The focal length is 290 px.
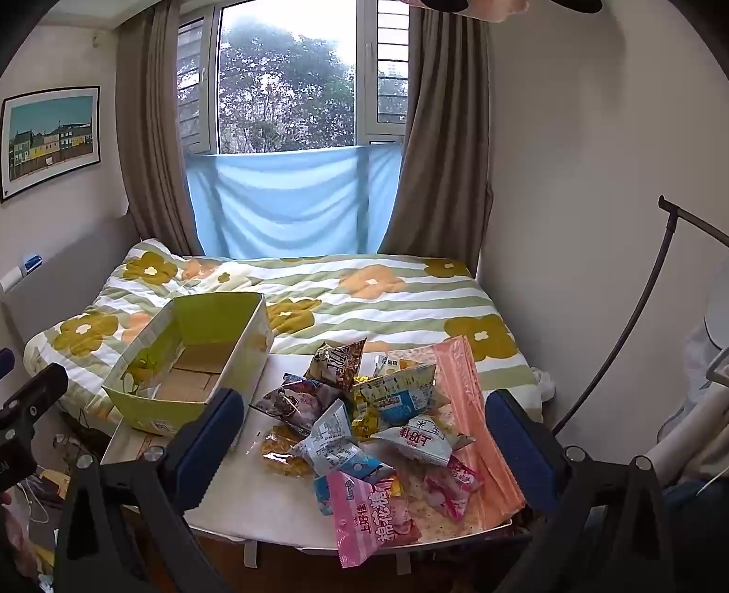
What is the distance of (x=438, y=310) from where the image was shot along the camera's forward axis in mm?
1069

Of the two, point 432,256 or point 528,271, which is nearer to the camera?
point 528,271

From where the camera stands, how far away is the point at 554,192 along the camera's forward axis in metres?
0.82

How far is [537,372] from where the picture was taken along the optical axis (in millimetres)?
884

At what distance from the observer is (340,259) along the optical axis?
1421 mm

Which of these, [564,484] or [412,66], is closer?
[564,484]

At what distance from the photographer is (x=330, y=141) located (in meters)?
1.47

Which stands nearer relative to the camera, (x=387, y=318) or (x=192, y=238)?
(x=387, y=318)

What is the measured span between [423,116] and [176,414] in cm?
146.6

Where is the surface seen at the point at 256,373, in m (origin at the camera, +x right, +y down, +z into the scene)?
(-0.200, 0.141, 0.489)

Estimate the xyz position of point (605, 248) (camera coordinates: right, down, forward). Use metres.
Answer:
(0.687, -0.149, 0.596)

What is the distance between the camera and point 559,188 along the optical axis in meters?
0.79

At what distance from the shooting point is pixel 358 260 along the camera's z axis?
55.52 inches

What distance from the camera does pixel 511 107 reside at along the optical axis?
3.198ft

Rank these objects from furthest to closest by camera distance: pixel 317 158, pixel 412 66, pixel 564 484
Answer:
pixel 317 158
pixel 412 66
pixel 564 484

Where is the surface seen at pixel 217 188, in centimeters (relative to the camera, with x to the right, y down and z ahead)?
(-89.7, -67.4, 151.6)

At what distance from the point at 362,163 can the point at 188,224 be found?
1117 millimetres

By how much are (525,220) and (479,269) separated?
50.8 centimetres

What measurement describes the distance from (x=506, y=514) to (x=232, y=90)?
2.07 m

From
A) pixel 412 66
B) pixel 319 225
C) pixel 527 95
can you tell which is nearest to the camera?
pixel 527 95

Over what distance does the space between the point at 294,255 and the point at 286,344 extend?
97.4 cm

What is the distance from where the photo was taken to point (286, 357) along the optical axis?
594 mm

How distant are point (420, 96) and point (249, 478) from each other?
1.54 meters
